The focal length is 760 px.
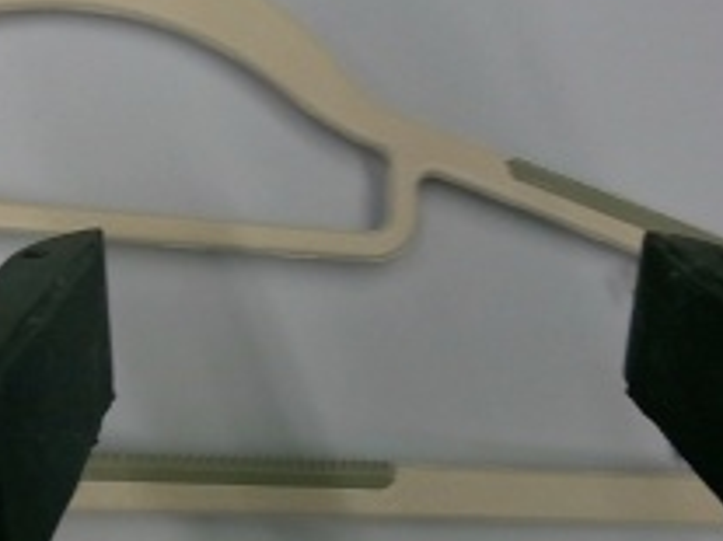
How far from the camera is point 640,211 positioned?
20.3cm

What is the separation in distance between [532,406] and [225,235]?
0.086m

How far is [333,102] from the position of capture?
0.181 m

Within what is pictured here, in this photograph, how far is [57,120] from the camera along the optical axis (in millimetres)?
166

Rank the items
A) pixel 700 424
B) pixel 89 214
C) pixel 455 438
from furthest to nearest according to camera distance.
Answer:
pixel 455 438 > pixel 89 214 > pixel 700 424

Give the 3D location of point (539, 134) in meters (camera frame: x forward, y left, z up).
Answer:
(0.199, -0.046, 0.035)

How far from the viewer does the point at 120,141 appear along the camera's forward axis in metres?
0.169

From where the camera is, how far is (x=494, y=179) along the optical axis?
191 mm

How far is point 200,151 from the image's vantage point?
0.571 feet

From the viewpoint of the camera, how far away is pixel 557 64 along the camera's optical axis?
20.2 centimetres

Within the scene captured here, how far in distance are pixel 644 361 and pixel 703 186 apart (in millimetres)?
130

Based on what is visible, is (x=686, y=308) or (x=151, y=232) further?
(x=151, y=232)

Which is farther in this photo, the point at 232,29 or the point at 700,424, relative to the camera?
the point at 232,29

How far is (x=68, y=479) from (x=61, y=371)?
0.012m

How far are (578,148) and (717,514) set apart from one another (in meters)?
0.099

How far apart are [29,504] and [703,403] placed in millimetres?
73

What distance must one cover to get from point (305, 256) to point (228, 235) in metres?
0.019

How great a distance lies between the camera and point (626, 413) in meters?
0.198

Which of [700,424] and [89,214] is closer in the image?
[700,424]

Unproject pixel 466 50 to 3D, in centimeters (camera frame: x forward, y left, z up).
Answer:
(19.5, -2.7, 5.7)

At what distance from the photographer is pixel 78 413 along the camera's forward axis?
0.085 m

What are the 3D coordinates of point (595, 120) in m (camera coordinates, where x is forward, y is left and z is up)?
(0.204, -0.061, 0.040)

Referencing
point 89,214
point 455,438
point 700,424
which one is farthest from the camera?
point 455,438
